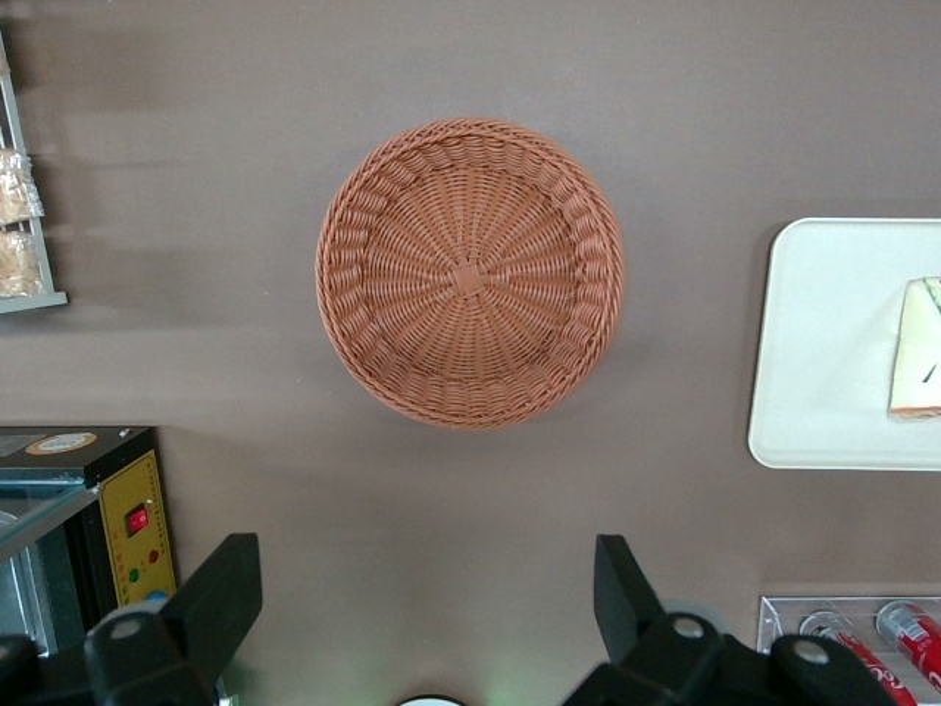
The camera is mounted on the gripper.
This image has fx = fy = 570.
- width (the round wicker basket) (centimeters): 29.0
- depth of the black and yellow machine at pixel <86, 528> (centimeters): 53.5
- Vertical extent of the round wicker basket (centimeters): 5.7
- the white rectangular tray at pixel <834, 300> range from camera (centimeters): 58.2
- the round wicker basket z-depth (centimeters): 58.5
